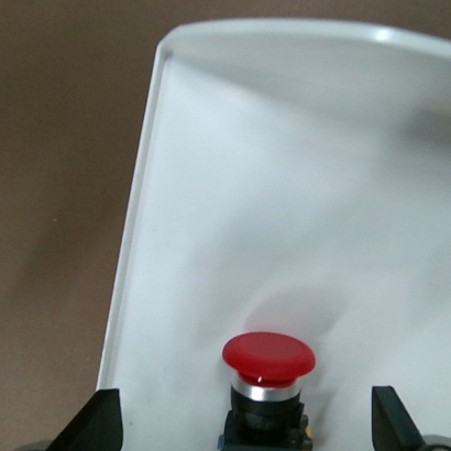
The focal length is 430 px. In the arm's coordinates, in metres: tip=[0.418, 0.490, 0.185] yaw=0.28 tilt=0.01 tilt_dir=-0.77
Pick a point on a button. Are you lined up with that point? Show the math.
Button: pixel (266, 405)
Going straight down, the gripper lands at: (246, 391)
Offset right in the image: about 0.008 m
Offset up in the image: about -0.005 m
Image right, in the arm's axes = (cos(yaw), sin(yaw)) = (cos(0.28), sin(0.28)) = (0.961, 0.276)
Image up, in the arm's axes = (-sin(yaw), cos(yaw)) = (-0.276, 0.961)
Move = offset right * image right + offset up * image up = 0.008 * (0.961, 0.276) + (-0.005) * (-0.276, 0.961) = (0.009, -0.003) m
Target = tip + move = (0.418, 0.490) + (0.009, -0.003) = (0.427, 0.487) m
Length of the move = sqrt(0.009^2 + (-0.003)^2) = 0.009 m
Lined up (within 0.02 m)? 0.009 < 0.02, so yes
